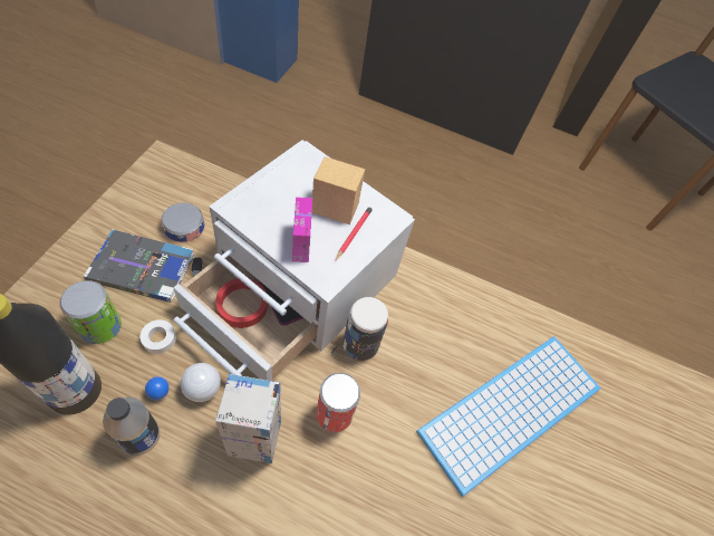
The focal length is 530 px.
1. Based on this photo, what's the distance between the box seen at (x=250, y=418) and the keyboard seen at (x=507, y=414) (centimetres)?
48.8
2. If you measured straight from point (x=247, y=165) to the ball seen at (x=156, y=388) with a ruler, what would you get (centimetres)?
137.3
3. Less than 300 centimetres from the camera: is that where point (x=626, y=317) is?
Yes
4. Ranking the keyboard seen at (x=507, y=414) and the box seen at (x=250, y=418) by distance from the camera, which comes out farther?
keyboard
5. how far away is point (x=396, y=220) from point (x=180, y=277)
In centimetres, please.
44.7
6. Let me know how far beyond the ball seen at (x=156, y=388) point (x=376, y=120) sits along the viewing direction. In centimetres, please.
145.7
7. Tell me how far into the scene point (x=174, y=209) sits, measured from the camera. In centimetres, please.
111.4
